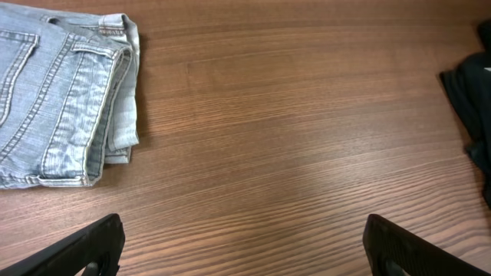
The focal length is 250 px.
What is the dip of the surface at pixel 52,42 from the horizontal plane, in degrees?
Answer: 10 deg.
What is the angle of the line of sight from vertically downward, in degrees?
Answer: 20 deg.
